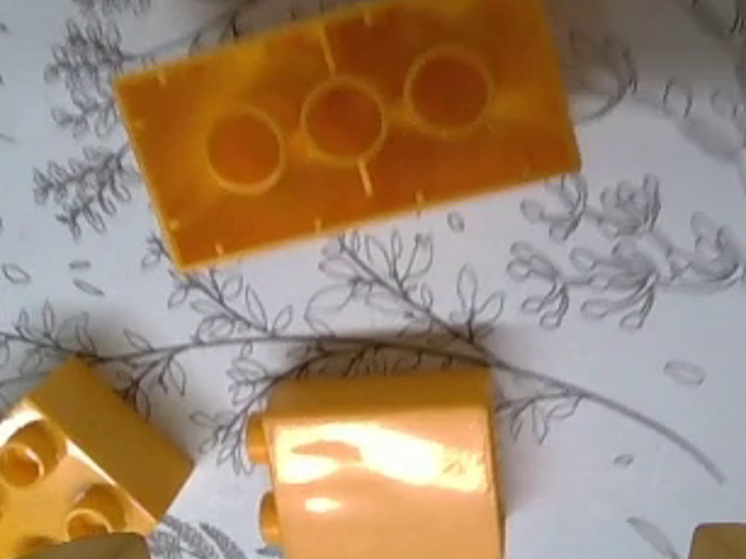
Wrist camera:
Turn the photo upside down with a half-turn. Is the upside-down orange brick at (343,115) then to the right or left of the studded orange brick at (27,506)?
left
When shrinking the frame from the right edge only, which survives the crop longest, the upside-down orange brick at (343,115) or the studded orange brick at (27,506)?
the studded orange brick
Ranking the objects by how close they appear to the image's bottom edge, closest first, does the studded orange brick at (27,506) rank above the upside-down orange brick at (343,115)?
yes
